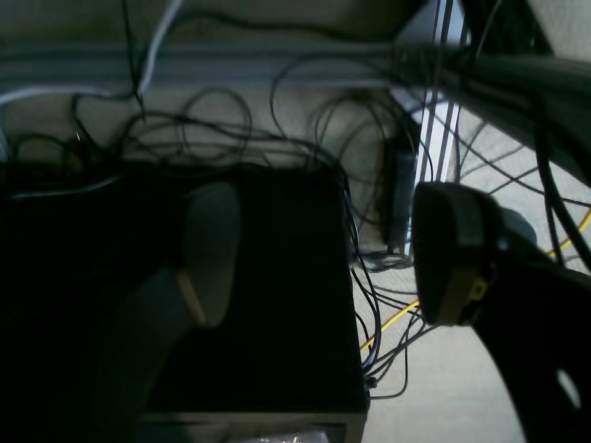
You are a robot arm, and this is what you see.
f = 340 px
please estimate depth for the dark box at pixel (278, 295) Estimated at 35.2 centimetres.
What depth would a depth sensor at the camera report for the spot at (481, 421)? Around 99.7 centimetres.
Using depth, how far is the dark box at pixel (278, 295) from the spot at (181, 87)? Around 45.8 centimetres, point to point.
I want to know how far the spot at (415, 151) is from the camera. About 61.4 centimetres.
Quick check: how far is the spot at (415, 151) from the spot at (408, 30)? That's roughly 20.2 centimetres.
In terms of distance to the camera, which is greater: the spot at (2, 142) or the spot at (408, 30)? The spot at (2, 142).
